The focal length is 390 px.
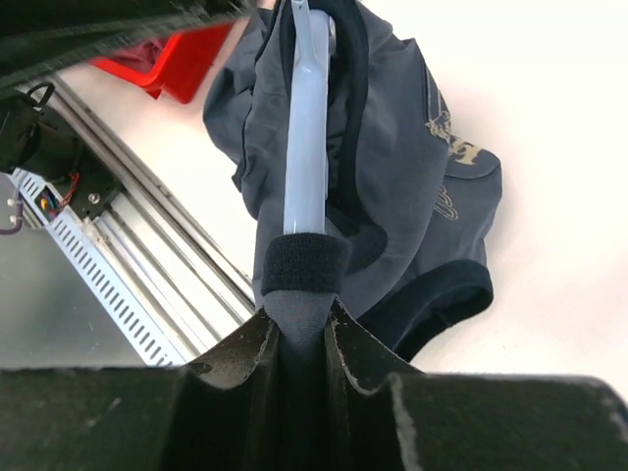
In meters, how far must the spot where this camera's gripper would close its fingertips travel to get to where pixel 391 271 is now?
0.072

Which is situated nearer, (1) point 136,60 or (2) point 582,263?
(2) point 582,263

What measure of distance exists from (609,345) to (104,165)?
1.884 feet

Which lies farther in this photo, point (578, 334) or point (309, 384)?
point (578, 334)

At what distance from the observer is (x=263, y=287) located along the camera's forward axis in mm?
109

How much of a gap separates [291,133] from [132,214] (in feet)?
1.375

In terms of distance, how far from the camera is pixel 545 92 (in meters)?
0.360

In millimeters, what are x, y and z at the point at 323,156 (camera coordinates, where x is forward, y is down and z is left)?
(117, -25, -3)

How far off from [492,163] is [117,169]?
442 millimetres

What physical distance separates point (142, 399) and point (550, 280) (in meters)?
0.373

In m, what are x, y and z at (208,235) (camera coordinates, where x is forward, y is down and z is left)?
(0.440, -0.003, 0.121)

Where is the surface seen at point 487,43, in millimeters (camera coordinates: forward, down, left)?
(384, -197, -175)

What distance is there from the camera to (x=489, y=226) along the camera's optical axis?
325mm

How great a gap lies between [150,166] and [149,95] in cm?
10.0

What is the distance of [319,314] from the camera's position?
0.337 feet

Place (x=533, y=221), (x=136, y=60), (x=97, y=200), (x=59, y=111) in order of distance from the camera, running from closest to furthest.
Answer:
(x=533, y=221) < (x=136, y=60) < (x=97, y=200) < (x=59, y=111)

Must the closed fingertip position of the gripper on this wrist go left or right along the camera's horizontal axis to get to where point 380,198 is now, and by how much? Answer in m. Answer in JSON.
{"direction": "right", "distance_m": 0.039}

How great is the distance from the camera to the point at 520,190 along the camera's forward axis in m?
0.351

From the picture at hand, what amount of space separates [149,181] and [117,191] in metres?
0.046

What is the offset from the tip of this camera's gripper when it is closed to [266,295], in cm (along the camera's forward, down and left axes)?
(-4.2, -0.4, 1.0)

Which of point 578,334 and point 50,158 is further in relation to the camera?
point 50,158

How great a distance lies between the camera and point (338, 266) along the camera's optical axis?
0.356 ft

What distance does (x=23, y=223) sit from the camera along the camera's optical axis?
0.524 m

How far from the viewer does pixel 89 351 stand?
1.498 feet

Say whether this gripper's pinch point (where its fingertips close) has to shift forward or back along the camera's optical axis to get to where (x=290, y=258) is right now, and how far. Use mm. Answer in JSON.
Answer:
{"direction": "back", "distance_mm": 44}

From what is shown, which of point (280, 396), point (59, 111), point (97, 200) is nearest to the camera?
point (280, 396)

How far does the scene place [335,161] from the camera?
0.166 metres
